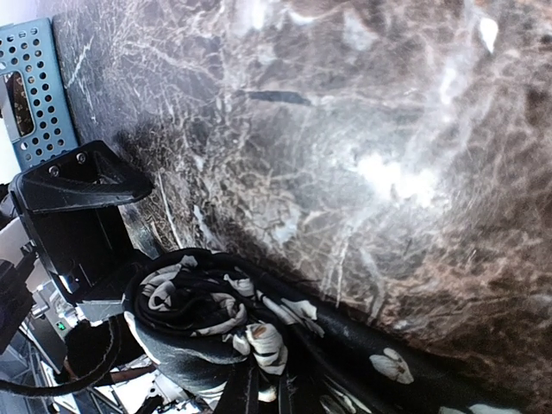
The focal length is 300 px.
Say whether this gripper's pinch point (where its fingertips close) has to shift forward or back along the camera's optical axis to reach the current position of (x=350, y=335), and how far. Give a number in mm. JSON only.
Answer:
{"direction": "back", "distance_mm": 30}

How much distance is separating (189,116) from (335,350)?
0.259 ft

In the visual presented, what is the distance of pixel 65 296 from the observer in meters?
0.171

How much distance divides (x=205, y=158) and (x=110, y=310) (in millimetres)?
138

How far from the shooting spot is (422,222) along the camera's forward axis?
44 mm

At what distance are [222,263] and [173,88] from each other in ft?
0.199

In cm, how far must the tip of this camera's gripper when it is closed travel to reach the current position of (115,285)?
12.7

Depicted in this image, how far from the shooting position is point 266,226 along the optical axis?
0.078 m

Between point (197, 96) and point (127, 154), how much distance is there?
100 mm

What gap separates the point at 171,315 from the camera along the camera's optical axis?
85mm

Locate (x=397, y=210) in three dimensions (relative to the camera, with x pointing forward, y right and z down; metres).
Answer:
(0.047, 0.022, 0.000)

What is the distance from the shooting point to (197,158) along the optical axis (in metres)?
0.091

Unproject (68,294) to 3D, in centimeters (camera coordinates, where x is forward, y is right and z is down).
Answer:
(17.0, -14.1, 6.2)

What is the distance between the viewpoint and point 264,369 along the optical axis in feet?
0.250

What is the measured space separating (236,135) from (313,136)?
2.4cm

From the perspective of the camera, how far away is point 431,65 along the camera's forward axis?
32 mm

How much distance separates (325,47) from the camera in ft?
0.140

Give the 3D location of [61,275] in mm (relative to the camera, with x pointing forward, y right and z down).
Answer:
(157, -135, 44)

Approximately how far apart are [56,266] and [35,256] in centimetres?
2.0

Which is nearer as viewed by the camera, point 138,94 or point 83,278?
point 138,94

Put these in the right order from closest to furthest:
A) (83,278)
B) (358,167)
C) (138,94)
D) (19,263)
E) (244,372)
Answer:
(358,167), (244,372), (138,94), (19,263), (83,278)

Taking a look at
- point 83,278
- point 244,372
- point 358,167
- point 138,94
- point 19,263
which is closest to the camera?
point 358,167

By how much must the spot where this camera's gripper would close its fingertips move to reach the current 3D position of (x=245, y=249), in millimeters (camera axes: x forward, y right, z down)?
(0, -8, -38)

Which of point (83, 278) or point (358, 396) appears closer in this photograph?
point (358, 396)

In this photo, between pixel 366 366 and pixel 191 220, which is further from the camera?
pixel 191 220

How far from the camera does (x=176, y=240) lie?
0.483ft

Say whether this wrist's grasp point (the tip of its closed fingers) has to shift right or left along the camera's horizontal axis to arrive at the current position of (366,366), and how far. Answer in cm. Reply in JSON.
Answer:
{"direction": "right", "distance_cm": 2.4}
